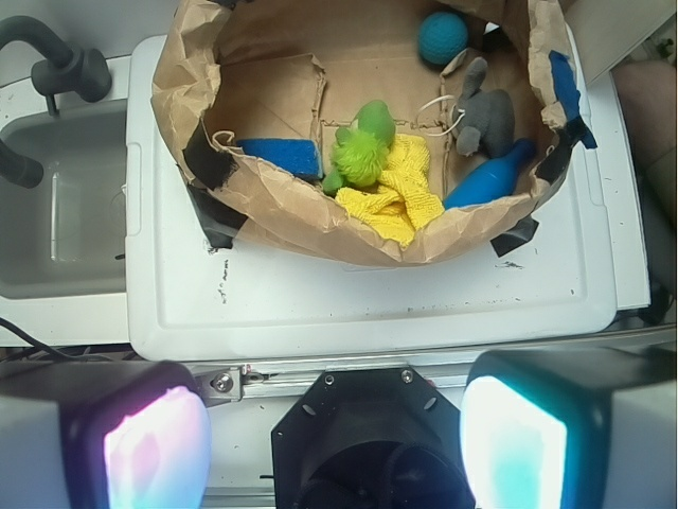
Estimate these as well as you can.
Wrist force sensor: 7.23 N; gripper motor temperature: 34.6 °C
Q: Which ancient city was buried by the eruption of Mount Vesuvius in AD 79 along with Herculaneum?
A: Pompeii was buried by that eruption.
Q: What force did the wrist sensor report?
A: 7.23 N
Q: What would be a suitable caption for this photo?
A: A brown paper bag holding toys and cleaning items rests on a white lid beside a sink.
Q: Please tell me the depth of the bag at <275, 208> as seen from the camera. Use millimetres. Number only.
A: 173
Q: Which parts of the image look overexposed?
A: The glowing pink and cyan lights at the bottom left and bottom right are overexposed.
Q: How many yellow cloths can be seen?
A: There is one yellow cloth.
